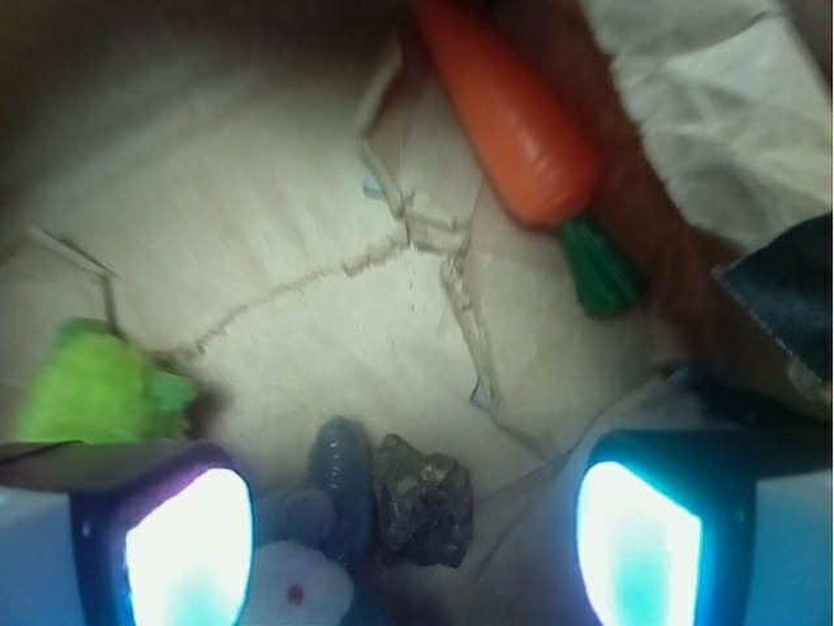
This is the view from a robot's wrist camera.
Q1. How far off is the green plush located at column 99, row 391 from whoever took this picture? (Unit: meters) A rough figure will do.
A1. 0.10 meters.

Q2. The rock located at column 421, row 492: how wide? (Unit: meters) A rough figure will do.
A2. 0.03 meters.

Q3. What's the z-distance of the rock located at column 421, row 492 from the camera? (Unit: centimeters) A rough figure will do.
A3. 11 centimeters.

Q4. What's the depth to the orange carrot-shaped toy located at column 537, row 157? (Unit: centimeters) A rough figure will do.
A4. 12 centimeters.

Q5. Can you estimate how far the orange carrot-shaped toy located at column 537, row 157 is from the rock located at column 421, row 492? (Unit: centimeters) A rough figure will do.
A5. 10 centimeters.

